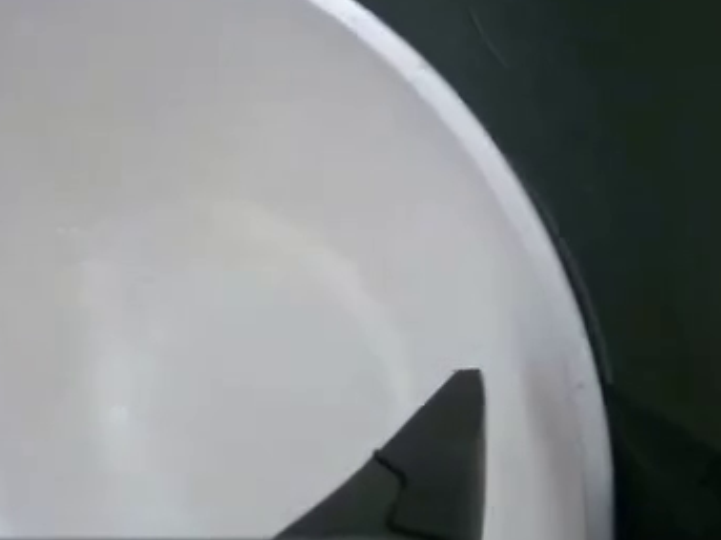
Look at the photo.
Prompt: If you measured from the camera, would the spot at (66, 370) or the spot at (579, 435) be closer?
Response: The spot at (579, 435)

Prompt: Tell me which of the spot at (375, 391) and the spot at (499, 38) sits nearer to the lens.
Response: The spot at (375, 391)

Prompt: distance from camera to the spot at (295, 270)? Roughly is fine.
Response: 0.16 meters

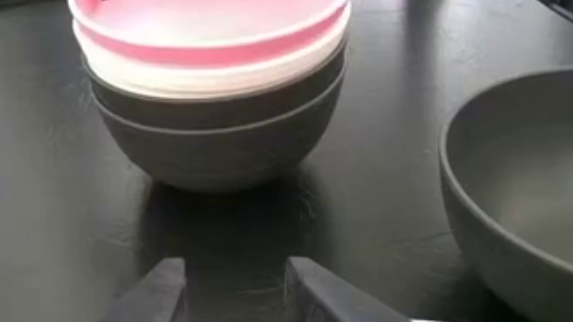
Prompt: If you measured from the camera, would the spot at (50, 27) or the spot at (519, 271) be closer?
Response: The spot at (519, 271)

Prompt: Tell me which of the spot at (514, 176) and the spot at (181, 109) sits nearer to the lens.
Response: The spot at (181, 109)

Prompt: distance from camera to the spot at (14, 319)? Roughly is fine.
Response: 0.28 meters

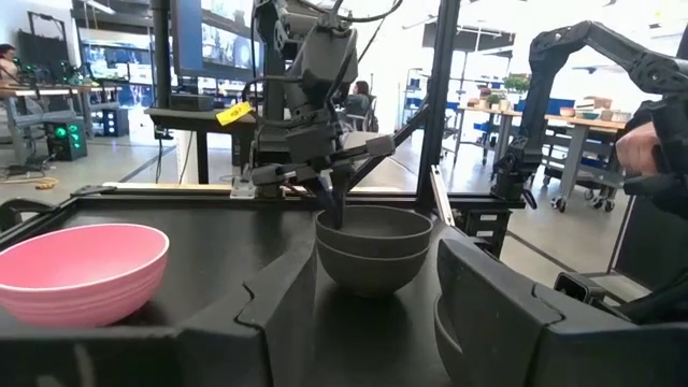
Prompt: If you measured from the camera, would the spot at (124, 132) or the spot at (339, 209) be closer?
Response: The spot at (339, 209)

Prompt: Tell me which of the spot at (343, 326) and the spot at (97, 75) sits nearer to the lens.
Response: The spot at (343, 326)

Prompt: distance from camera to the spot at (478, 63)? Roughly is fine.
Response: 5.14 meters

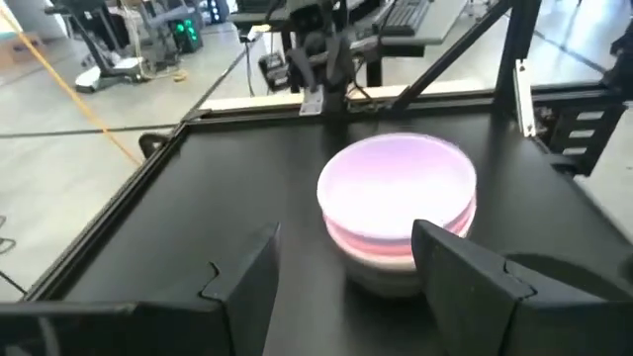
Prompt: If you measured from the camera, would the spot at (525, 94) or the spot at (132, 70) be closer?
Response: The spot at (525, 94)

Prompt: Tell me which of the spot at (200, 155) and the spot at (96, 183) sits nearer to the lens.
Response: The spot at (200, 155)

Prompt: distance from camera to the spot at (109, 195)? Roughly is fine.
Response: 2.30 meters

